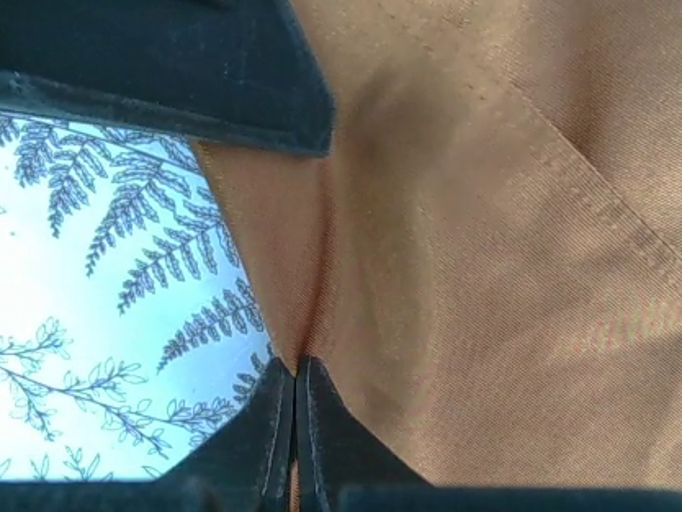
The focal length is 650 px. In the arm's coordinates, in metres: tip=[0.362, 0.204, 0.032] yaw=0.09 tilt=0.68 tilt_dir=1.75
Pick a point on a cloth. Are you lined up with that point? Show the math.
Cloth: at (548, 262)
Going straight down, the gripper lands at: (303, 349)
Offset right in the picture ≈ 0.060 m
Offset up in the picture ≈ 0.024 m
Picture right, in the arm's axes = (cos(yaw), sin(yaw)) = (cos(0.09), sin(0.09)) = (0.996, 0.090)
Picture up, in the arm's axes = (-sin(yaw), cos(yaw)) = (-0.090, 0.996)
Move = offset right × picture right + offset up × picture up = 0.060 × (0.996, 0.090) + 0.024 × (-0.090, 0.996) = (0.058, 0.029) m
Target = tip + move = (0.362, 0.204) + (0.058, 0.029) = (0.420, 0.233) m
Length of the move = √(0.058² + 0.029²) = 0.065 m
Lined up (within 0.02 m)? 0.065 ≥ 0.02, so no
